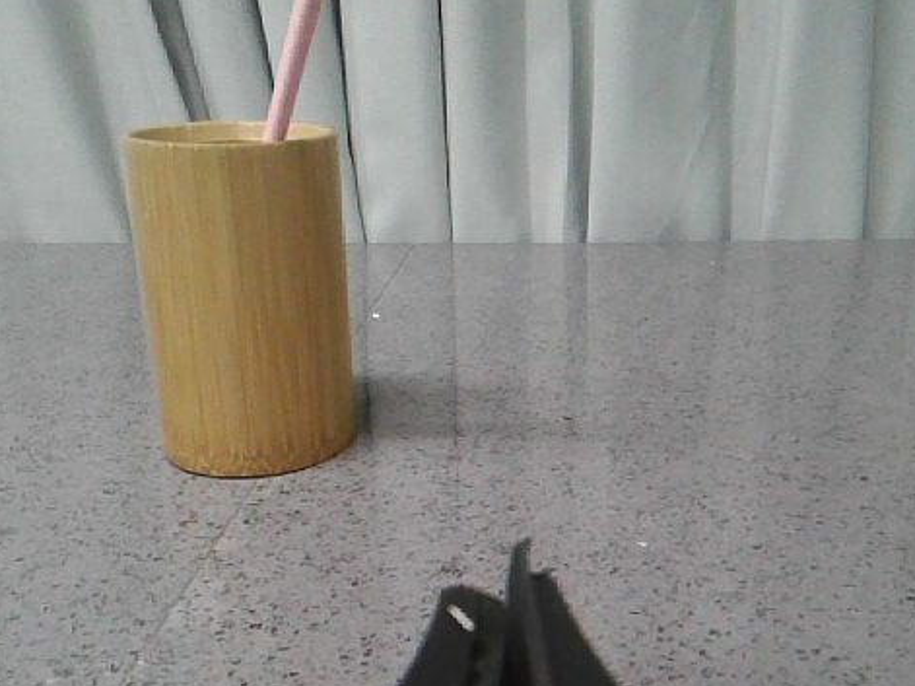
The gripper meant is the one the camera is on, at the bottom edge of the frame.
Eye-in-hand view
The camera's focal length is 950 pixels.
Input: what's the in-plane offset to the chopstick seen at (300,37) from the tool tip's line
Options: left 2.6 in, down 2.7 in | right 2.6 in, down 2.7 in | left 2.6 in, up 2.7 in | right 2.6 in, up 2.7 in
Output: left 2.6 in, up 2.7 in
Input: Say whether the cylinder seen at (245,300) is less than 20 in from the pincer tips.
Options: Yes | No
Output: Yes
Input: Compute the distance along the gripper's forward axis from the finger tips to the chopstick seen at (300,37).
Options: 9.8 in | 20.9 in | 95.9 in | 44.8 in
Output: 9.8 in
